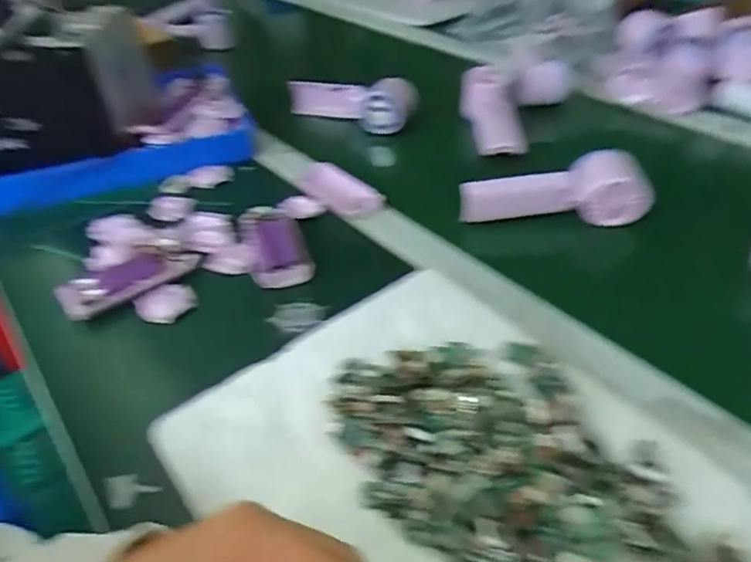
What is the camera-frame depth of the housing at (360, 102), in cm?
73.2
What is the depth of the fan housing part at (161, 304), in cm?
45.4
